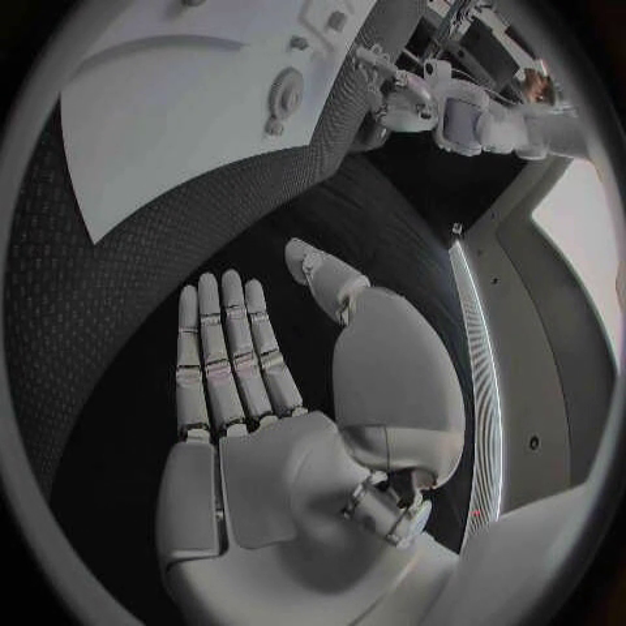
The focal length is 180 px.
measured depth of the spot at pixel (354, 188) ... 130 centimetres
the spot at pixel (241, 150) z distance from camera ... 17 centimetres
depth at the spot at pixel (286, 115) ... 17 centimetres
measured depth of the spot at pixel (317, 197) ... 104 centimetres
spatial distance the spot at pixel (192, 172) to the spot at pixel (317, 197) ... 104 centimetres
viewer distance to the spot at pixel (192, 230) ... 18 centimetres
